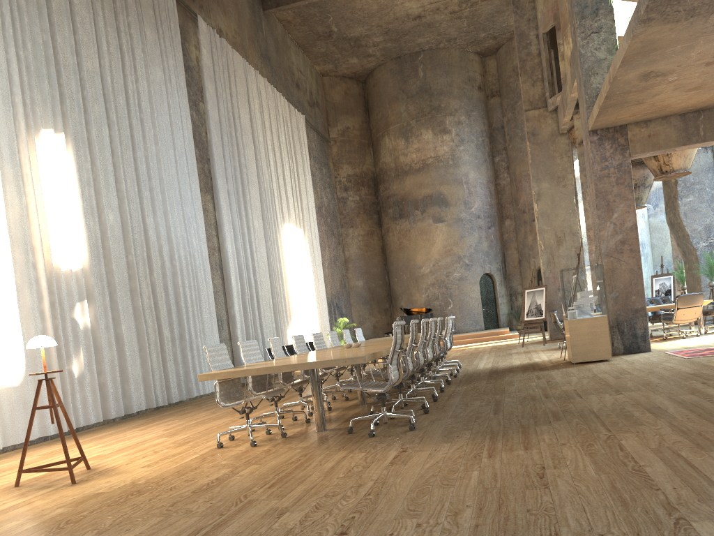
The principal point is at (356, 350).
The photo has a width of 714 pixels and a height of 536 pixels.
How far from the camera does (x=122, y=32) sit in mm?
11036

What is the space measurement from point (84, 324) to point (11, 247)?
5.17ft

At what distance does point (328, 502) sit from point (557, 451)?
1.63 m

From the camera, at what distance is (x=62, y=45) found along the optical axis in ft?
30.9

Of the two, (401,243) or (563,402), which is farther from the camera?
(401,243)

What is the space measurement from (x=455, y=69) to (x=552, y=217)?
10326mm

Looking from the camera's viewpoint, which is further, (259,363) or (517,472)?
(259,363)

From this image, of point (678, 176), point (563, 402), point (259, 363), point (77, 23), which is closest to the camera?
point (563, 402)

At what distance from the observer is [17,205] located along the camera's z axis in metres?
8.17

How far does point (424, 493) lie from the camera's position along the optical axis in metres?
3.56

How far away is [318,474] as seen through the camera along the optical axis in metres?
4.36

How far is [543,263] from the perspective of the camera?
17.4 metres

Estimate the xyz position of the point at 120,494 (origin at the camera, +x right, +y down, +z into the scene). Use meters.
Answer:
(-1.74, 1.06, 4.52)

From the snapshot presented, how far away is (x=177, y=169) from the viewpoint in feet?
40.8

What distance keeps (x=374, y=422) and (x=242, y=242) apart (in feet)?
34.3

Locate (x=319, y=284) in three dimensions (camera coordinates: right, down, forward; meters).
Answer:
(-1.28, -2.29, 21.10)

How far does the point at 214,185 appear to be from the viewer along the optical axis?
561 inches

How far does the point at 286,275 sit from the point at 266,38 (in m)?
7.68

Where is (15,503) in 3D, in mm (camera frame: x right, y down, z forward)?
(-2599, 1161, 4665)

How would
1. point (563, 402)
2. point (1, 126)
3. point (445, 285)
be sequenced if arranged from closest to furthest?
point (563, 402)
point (1, 126)
point (445, 285)

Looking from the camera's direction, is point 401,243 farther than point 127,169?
Yes

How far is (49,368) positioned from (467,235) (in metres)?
18.8

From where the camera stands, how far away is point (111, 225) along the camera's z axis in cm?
1016
